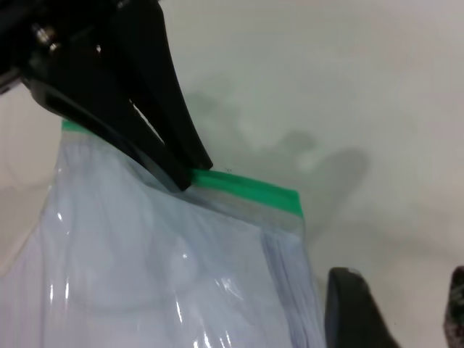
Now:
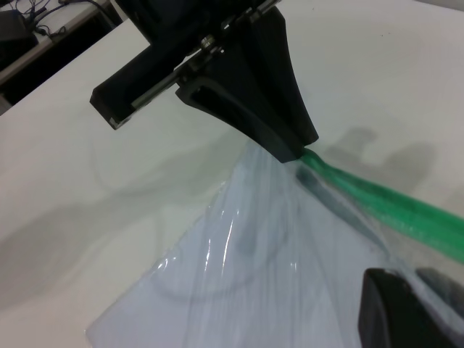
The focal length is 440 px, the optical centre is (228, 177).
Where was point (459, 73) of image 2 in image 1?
[418, 16]
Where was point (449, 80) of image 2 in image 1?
[409, 24]
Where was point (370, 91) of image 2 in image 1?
[328, 39]
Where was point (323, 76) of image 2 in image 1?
[278, 25]
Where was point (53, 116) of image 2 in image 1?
out of view
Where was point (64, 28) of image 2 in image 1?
out of view
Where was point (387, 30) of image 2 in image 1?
out of view
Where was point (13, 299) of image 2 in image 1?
out of view
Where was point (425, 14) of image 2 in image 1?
out of view
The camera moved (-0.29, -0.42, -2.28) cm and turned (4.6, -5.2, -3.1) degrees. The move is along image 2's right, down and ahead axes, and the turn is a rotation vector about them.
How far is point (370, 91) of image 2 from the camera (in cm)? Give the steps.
Match in image 1: (328, 39)
Lens distortion: small
Corrected for the turn = (328, 39) rotated by (-4.6, 5.2, 3.1) degrees = (375, 81)
Shift in y = 81 - 91 = -10 px
Pixels from centre = 81 - 177 = -96 px
Depth = (focal length * move down - pixels from centre * move ahead) / shift = (440 * (-0.42) - (-96) * (-2.28)) / (-10) = (-184.8 - 218.88) / (-10) = -403.68 / (-10) = 40.4 cm
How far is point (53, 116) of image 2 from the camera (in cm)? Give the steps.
Match in image 1: out of view, so can't triangulate
Depth ≈ 66.9 cm
